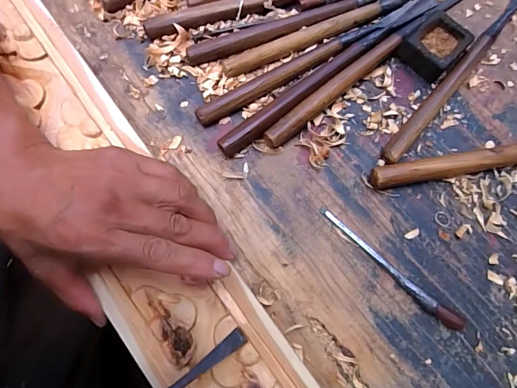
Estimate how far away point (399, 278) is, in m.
0.323
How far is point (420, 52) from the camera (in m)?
0.349
